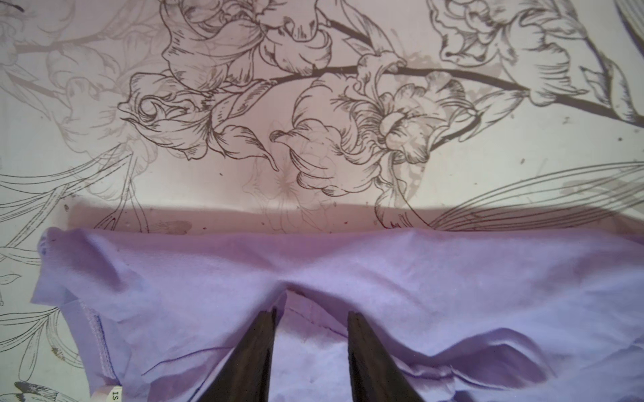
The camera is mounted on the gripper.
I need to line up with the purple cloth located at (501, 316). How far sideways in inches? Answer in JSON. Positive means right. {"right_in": 4.4}
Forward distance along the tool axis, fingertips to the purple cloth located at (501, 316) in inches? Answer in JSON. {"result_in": 1.0}
